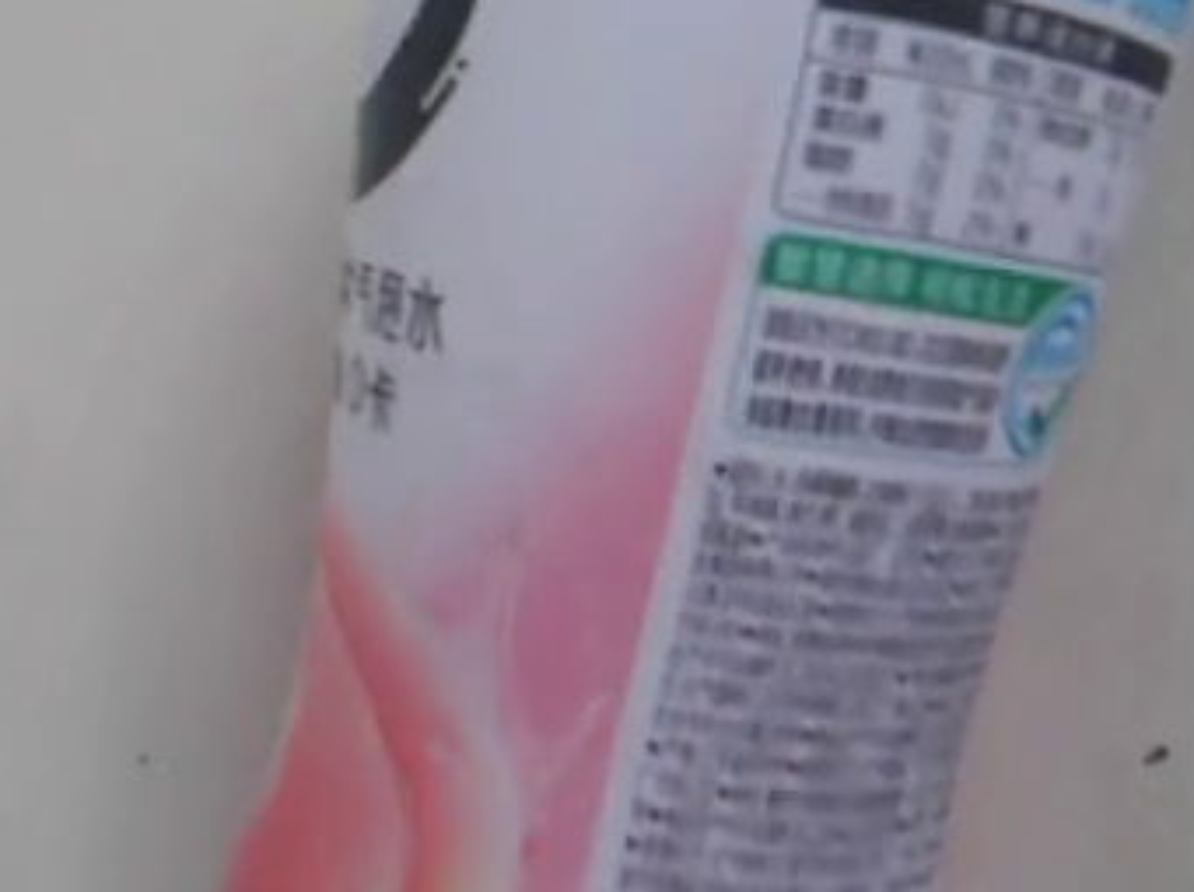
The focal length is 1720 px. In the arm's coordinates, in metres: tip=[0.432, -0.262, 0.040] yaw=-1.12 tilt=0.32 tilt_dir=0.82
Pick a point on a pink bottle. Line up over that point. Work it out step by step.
Pink bottle: at (649, 397)
Spot straight below the gripper: (594, 736)
Error right in the image ≈ 0.003 m
Error up in the image ≈ 0.024 m
Image right, in the arm's axes = (cos(yaw), sin(yaw)) = (cos(-1.12), sin(-1.12)) = (0.436, -0.900)
Image up, in the arm's axes = (-sin(yaw), cos(yaw)) = (0.900, 0.436)
Move = error right * image right + error up * image up = 0.003 * (0.436, -0.900) + 0.024 * (0.900, 0.436) = (0.023, 0.008) m
Target = tip + move = (0.432, -0.262) + (0.023, 0.008) = (0.455, -0.254) m
Length of the move = sqrt(0.023^2 + 0.008^2) = 0.024 m
Already lined up (within 0.02 m)? 0.024 >= 0.02, so no
